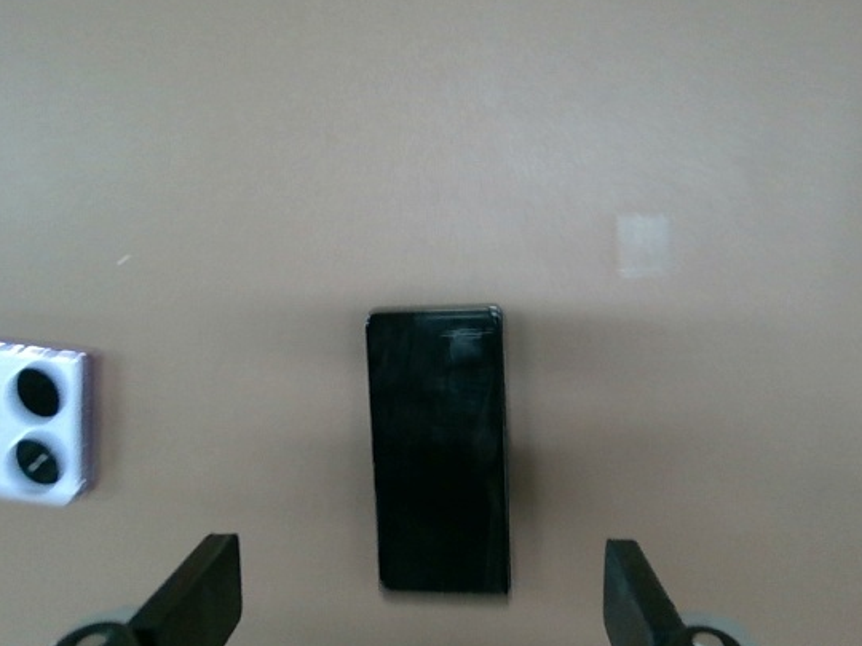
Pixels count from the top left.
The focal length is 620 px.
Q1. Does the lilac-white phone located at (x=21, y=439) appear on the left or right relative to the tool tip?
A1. left

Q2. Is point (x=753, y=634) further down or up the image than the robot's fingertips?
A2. down

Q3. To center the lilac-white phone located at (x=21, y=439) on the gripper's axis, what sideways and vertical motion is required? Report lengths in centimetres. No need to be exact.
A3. left by 24 centimetres, then down by 2 centimetres

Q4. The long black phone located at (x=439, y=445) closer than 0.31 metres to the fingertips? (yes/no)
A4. yes

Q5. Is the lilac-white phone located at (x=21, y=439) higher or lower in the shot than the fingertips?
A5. higher

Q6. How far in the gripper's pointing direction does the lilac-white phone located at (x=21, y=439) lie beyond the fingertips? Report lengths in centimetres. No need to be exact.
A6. approximately 18 centimetres

